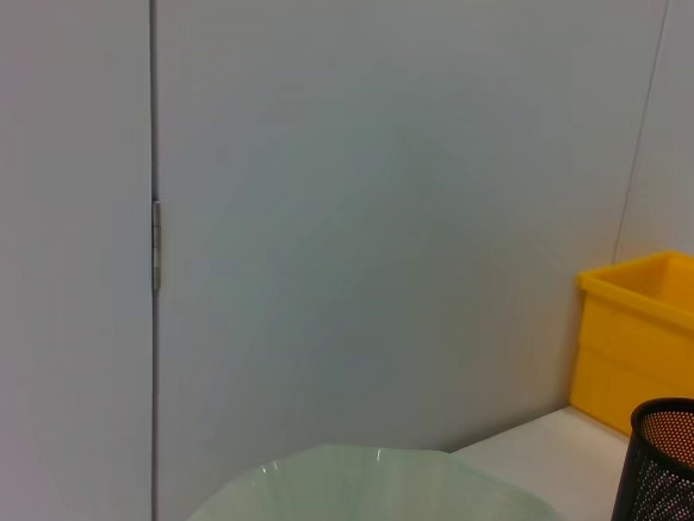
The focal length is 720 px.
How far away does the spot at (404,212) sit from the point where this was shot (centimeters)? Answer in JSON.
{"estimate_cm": 44}
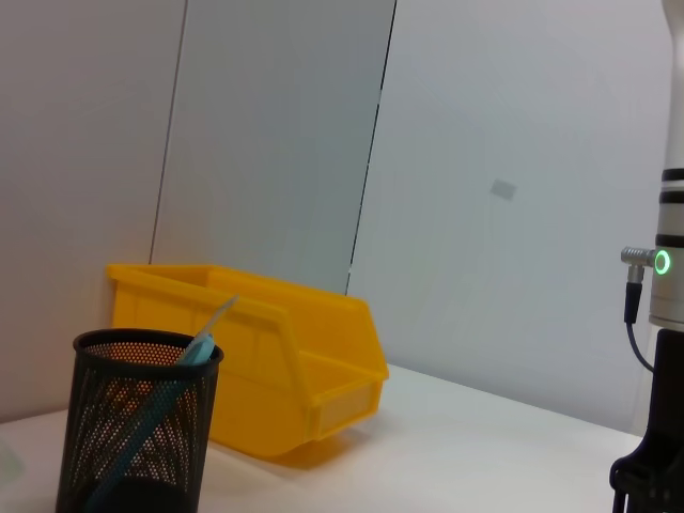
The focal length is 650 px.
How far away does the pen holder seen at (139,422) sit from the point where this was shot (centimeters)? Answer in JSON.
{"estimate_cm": 34}
